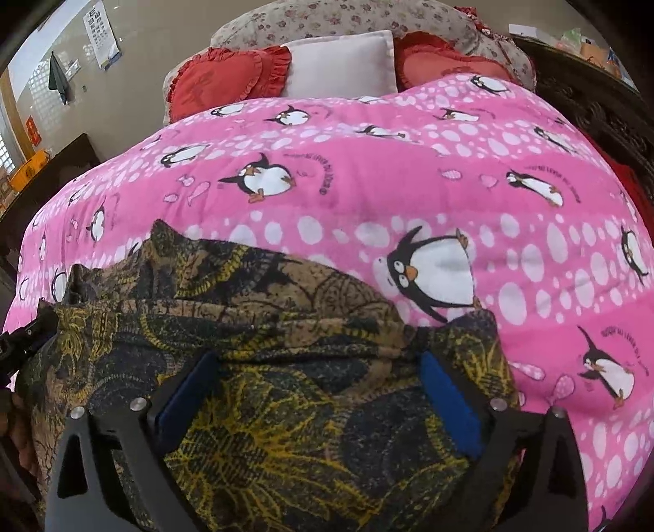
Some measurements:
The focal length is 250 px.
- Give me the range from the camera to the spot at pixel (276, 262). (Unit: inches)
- 4.3 in.
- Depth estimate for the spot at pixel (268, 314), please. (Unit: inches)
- 4.0 in.
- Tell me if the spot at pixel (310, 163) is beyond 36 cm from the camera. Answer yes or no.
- No.
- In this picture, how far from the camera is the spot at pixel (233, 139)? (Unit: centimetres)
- 21.0 cm.
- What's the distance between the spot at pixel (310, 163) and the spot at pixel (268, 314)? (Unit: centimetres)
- 9.9 cm.
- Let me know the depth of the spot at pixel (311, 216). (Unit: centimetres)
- 12.3 cm.
